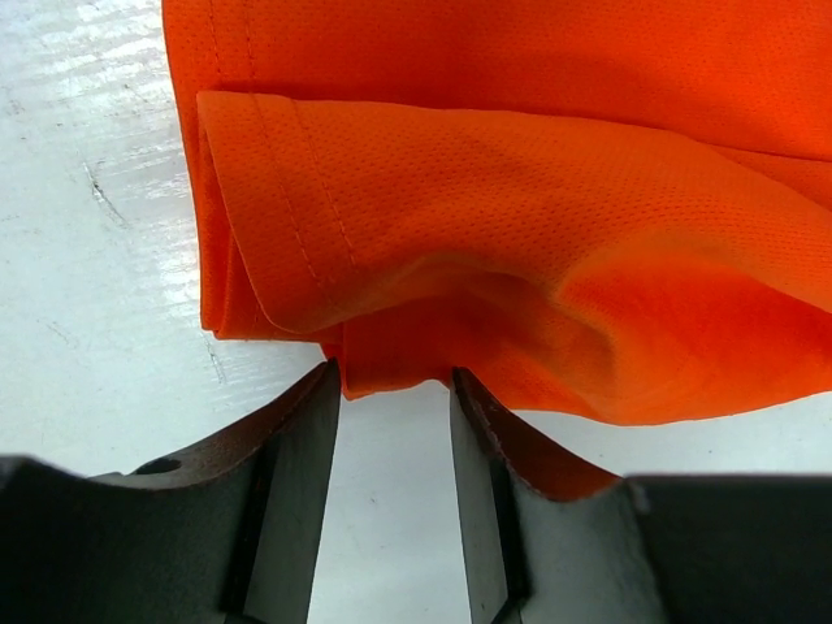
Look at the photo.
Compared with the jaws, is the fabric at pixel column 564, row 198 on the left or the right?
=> right
